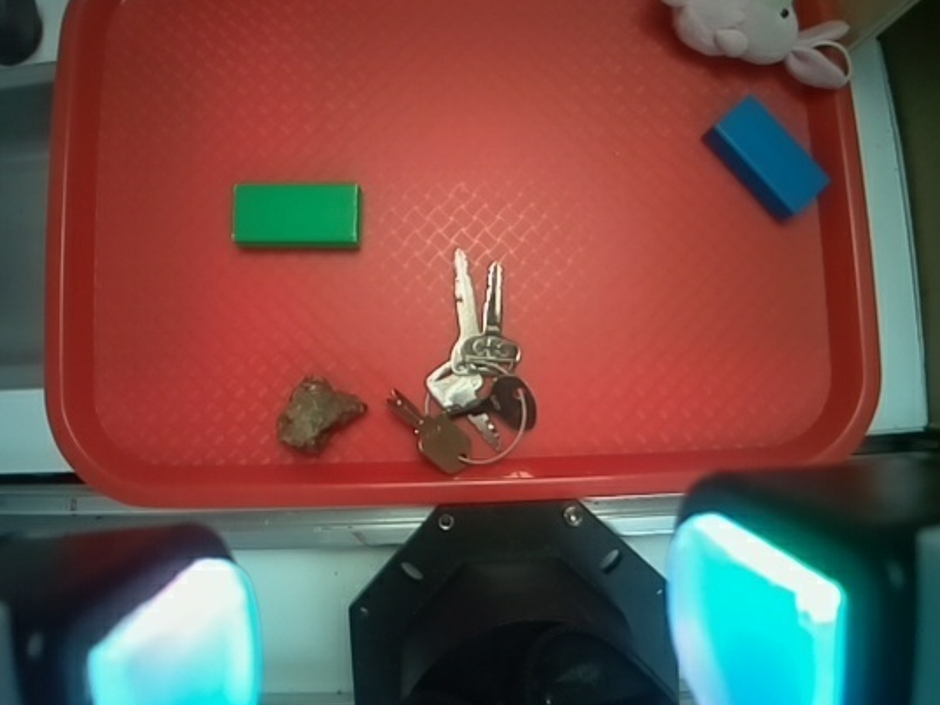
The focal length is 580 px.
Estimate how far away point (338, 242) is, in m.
0.277
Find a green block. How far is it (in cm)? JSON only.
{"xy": [294, 216], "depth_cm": 27.5}
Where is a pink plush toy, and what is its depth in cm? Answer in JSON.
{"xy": [737, 6], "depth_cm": 26.5}
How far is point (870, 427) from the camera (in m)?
0.287
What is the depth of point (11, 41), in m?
0.283
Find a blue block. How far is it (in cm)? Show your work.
Pixel: (769, 156)
Endpoints: (725, 113), (809, 205)
Size in pixels = √((809 − 725)² + (205 − 113)²) = 125 px
Physical size ≈ 6.3 cm
Depth = focal length × physical size ÷ size in pixels = 580 × 6.3 ÷ 125 = 29.2 cm
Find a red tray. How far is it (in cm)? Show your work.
Pixel: (459, 34)
Endpoints: (49, 216), (867, 216)
Size in pixels = 867 − 49 = 818 px
Physical size ≈ 41.2 cm
Depth = focal length × physical size ÷ size in pixels = 580 × 41.2 ÷ 818 = 29.2 cm
